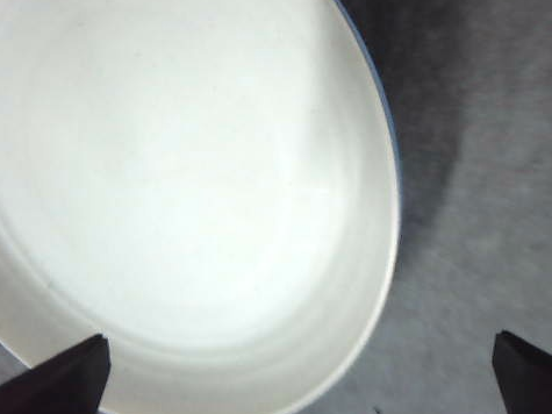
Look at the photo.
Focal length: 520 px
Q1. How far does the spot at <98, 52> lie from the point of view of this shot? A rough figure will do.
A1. Around 20 centimeters.

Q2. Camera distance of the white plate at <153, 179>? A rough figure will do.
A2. Around 22 centimeters.

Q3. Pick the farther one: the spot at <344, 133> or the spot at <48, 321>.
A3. The spot at <48, 321>.

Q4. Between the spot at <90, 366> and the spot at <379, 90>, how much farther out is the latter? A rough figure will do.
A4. Around 4 centimeters.

